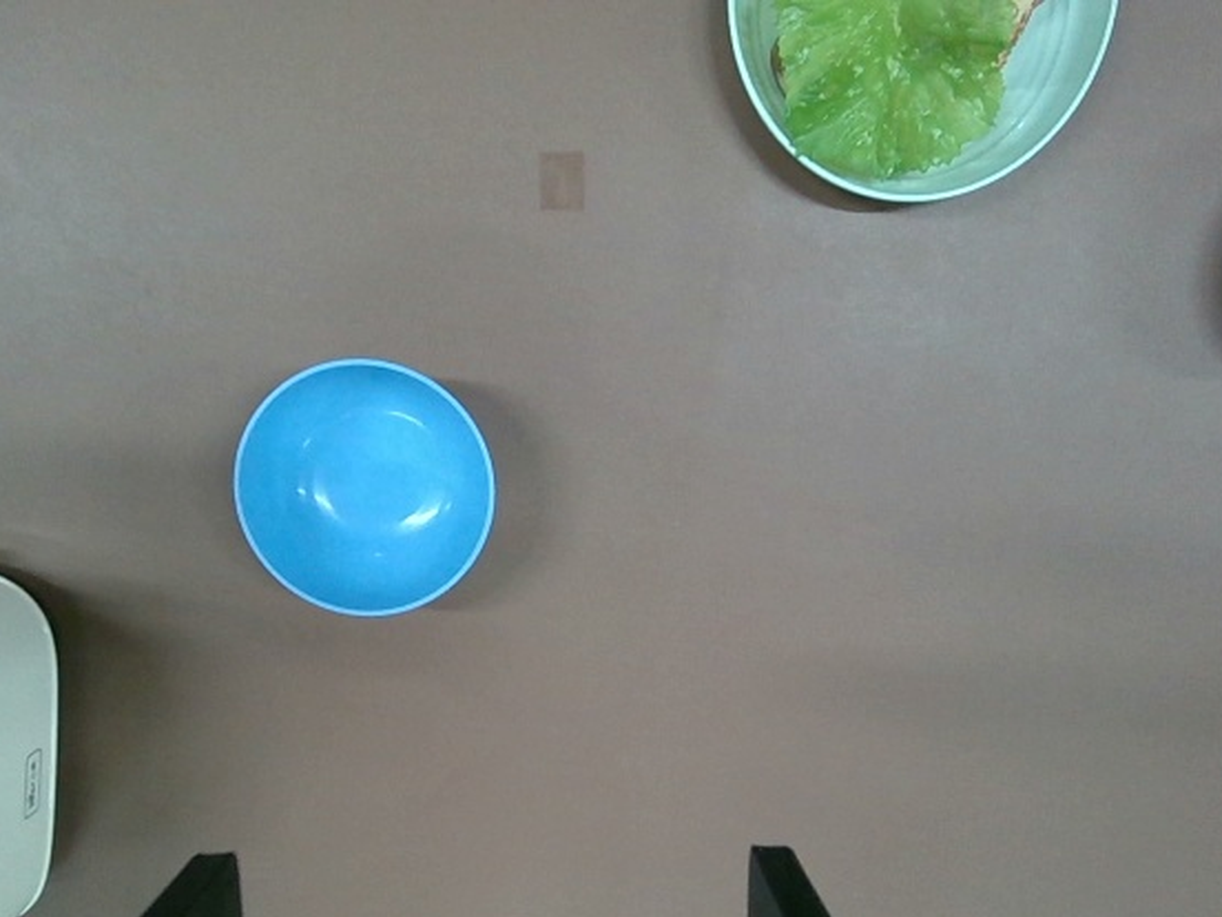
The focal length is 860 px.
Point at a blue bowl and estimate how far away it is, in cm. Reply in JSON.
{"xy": [361, 481], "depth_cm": 49.4}
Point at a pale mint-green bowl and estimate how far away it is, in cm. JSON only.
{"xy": [1057, 60], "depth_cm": 44.9}
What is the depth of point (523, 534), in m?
0.509
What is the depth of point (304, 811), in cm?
54.5
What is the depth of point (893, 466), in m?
0.503
